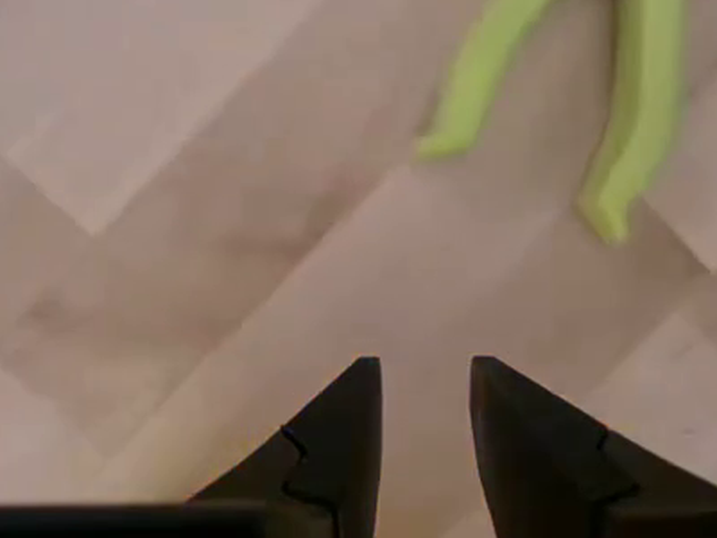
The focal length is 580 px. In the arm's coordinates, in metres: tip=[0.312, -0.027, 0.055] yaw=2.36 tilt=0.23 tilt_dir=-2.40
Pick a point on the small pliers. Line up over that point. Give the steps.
Small pliers: pixel (637, 160)
Going straight down, the gripper lands at: (409, 312)
Offset right in the image: about 0.062 m
Offset up in the image: about 0.046 m
Image right, in the arm's axes = (cos(yaw), sin(yaw)) = (cos(2.36), sin(2.36)) = (-0.710, 0.704)
Image up, in the arm's axes = (-sin(yaw), cos(yaw)) = (-0.704, -0.710)
Move = offset right * image right + offset up * image up = 0.062 * (-0.710, 0.704) + 0.046 * (-0.704, -0.710) = (-0.076, 0.011) m
Target = tip + move = (0.312, -0.027) + (-0.076, 0.011) = (0.236, -0.016) m
Distance to move = sqrt((-0.076)^2 + 0.011^2) = 0.077 m
Lined up already (within 0.02 m)? 0.077 >= 0.02, so no
